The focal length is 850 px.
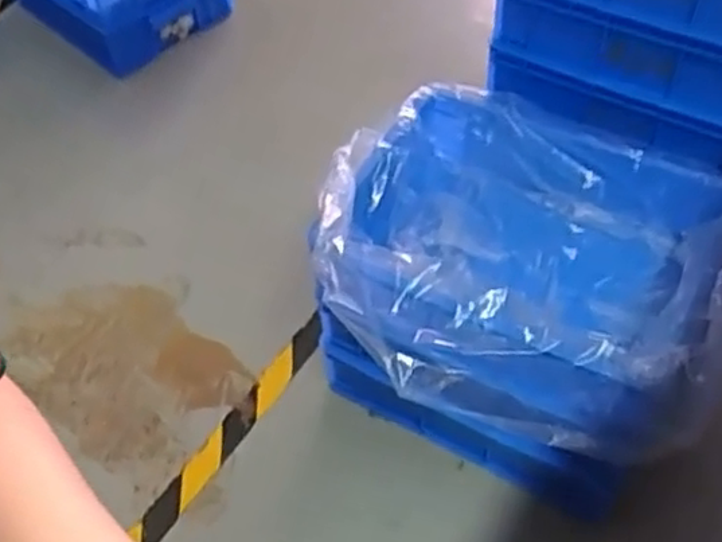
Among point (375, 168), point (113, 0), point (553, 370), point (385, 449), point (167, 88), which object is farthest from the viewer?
point (167, 88)

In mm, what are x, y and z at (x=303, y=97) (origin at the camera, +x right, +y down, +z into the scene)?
(-122, -363, 1783)

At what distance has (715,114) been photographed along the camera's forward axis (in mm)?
996

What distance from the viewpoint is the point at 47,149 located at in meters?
1.843

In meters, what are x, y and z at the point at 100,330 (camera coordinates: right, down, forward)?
(-0.380, 0.086, 1.216)

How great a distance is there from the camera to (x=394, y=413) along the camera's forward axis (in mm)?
1126

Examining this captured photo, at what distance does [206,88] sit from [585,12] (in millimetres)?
979

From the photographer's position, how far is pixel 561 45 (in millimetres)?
1064

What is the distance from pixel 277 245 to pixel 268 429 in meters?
0.746

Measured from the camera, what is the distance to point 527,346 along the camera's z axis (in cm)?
80.3

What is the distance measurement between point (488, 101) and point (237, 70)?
891 millimetres

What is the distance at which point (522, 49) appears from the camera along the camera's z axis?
109.9 cm

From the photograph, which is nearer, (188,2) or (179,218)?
(188,2)

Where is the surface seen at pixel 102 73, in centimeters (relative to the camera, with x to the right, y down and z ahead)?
(-56.7, -43.3, 185.0)

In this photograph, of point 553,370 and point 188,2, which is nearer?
point 553,370

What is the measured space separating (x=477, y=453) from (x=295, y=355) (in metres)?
0.284

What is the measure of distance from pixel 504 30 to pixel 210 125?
2.933 ft

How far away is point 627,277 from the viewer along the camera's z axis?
1.006 metres

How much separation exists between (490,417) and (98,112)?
133.0cm

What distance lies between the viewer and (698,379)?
0.783 metres

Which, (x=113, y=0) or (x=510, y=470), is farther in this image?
(x=113, y=0)

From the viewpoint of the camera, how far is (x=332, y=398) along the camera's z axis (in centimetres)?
115.2

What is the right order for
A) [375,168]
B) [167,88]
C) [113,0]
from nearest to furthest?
[375,168] < [113,0] < [167,88]
